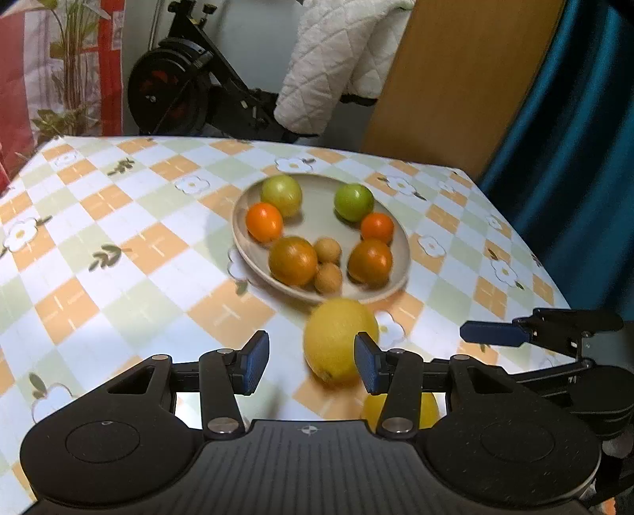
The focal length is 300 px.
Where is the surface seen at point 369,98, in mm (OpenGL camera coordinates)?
(178, 500, -757)

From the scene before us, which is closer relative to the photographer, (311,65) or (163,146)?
(163,146)

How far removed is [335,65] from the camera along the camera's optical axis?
25.68 inches

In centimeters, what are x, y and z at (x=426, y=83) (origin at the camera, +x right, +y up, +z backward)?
(26.6, 41.7, -53.6)

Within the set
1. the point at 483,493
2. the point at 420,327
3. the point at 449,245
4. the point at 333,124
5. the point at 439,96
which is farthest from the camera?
the point at 333,124

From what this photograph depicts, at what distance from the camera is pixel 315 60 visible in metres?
0.655

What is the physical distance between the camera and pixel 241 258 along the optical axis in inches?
11.42

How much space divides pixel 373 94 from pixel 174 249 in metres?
0.752

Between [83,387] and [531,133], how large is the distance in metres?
0.872

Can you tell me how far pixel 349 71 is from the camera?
0.674 metres

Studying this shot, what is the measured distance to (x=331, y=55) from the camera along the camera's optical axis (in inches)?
24.99

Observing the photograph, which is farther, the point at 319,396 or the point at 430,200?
the point at 430,200

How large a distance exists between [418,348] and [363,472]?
246mm

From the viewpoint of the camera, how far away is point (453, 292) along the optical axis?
33.0 centimetres

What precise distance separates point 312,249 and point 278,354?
9.5 centimetres

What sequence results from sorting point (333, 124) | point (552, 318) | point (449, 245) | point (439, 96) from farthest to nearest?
point (333, 124) → point (439, 96) → point (449, 245) → point (552, 318)

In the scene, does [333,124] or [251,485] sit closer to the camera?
[251,485]

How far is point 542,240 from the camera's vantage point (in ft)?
1.719

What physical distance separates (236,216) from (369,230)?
14.6cm

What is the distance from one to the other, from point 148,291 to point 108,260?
0.062m

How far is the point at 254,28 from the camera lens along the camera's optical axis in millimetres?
989

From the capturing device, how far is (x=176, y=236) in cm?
28.6

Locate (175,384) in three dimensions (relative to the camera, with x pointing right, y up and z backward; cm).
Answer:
(-4.6, -4.0, -8.9)
